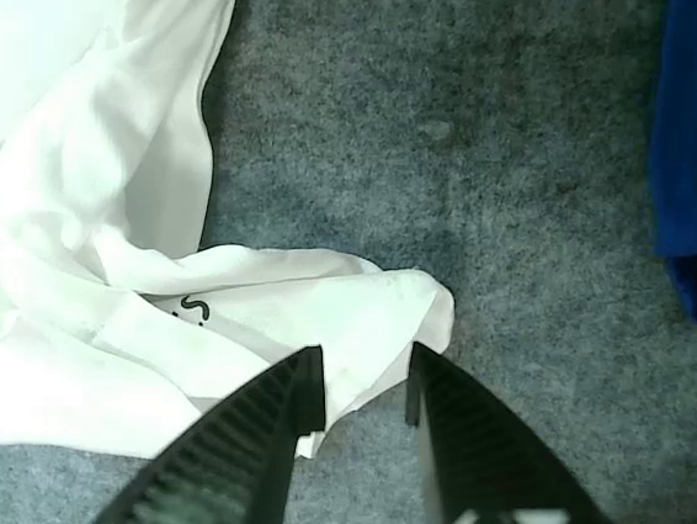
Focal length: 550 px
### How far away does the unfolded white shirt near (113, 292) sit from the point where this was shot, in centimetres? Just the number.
18.2

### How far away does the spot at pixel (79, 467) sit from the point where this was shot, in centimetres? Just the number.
24.4

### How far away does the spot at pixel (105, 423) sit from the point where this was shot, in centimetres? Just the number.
16.4

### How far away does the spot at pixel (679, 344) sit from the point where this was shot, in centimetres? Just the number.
20.5

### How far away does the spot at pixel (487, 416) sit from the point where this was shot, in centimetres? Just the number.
10.6

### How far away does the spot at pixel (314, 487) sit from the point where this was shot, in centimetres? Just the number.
23.6

